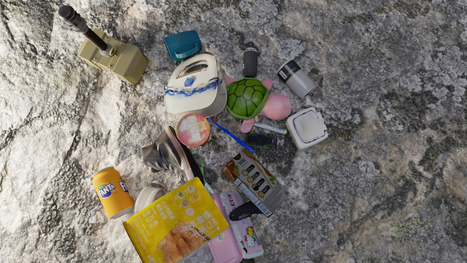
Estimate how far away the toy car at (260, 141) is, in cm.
100.8
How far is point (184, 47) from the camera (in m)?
0.992
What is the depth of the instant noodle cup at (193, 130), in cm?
98.6
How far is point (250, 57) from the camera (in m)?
1.017
